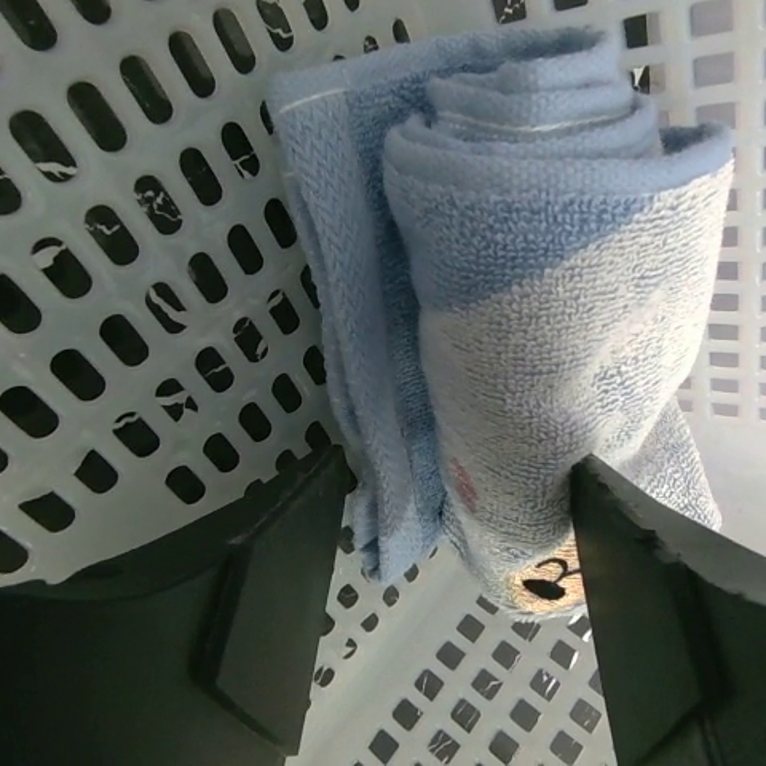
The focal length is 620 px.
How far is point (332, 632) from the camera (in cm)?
17.2
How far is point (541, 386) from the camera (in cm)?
12.2
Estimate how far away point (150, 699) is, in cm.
6.3
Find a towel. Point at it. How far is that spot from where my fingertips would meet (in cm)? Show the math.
Where the fingertips would meet: at (455, 469), depth ≈ 14.9 cm
Towel: at (509, 230), depth ≈ 10.4 cm
Ahead = object depth - fingertip depth = 10.4 - 14.9 = -4.5 cm
Right of the fingertips ≈ 1.0 cm
Down from the fingertips ≈ -4.6 cm
Distance = sqrt(ahead^2 + right^2 + down^2) = sqrt((-4.5)^2 + 1.0^2 + (-4.6)^2) = 6.5 cm
